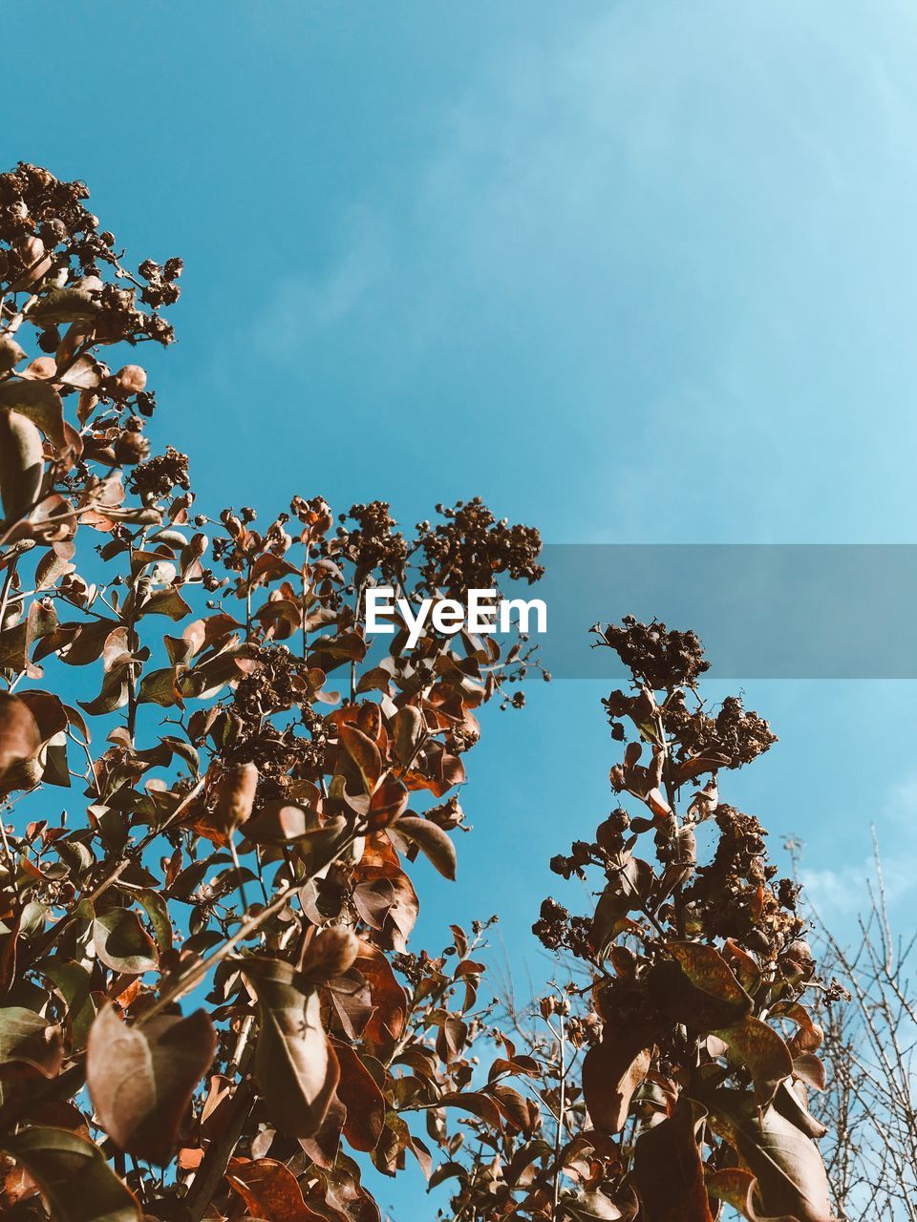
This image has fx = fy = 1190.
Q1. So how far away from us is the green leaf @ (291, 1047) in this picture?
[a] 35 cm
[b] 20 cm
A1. [a]

